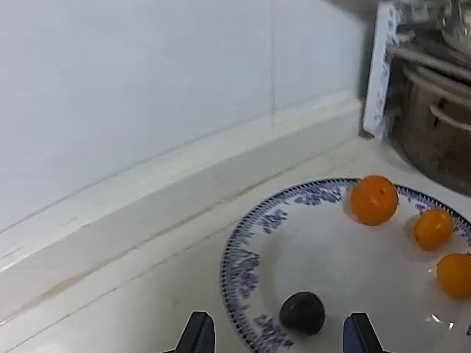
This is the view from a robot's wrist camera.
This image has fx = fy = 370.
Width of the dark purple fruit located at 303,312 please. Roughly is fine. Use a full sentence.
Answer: The estimated width of the dark purple fruit located at 303,312 is 3cm.
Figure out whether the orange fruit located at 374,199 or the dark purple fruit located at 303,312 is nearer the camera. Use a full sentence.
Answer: For the dark purple fruit located at 303,312 versus the orange fruit located at 374,199, closer to the camera is the dark purple fruit.
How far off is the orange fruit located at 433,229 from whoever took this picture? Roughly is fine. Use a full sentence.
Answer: The camera sees the orange fruit located at 433,229 at a depth of 27cm.
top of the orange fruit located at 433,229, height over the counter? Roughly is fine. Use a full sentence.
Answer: The top of the orange fruit located at 433,229 is 3cm above the counter.
